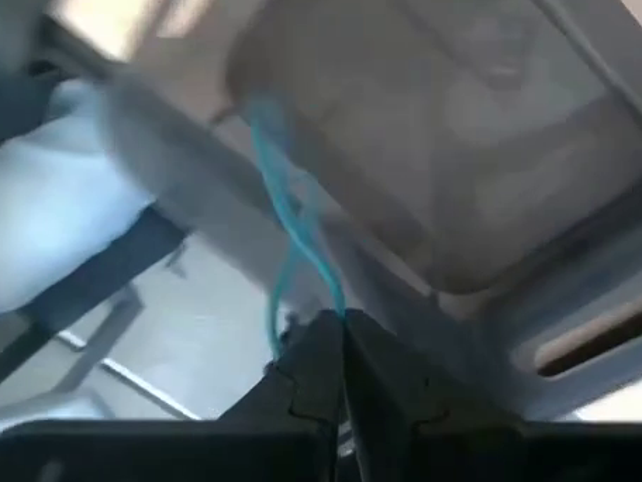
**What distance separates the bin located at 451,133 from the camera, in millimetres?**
213 mm

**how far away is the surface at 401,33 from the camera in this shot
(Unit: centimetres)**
19.5 cm

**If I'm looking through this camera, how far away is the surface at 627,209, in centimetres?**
21.3 cm

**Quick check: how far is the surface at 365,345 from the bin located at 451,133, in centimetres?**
15.4 cm

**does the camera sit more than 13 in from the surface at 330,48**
no

